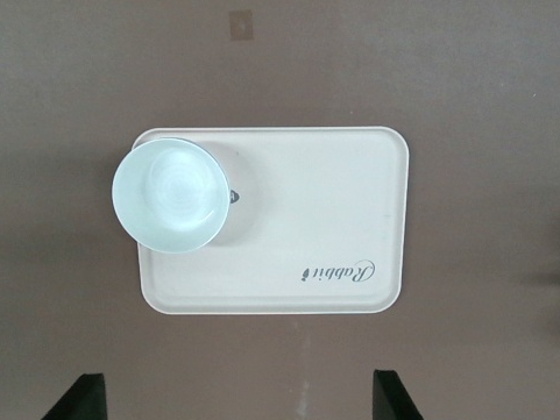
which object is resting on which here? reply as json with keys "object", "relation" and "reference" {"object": "pale blue round cup or bowl", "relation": "on", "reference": "white tray"}
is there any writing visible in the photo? yes, there is
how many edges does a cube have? twelve edges
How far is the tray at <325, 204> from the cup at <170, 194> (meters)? around 0.174 m
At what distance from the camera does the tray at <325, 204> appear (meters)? around 0.518 m
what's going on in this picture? a pale blue round cup or bowl sits on a white rectangular tray on a brownish surface, with two dark gripper tips at the bottom edge.
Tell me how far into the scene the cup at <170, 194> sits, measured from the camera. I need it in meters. around 0.494 m
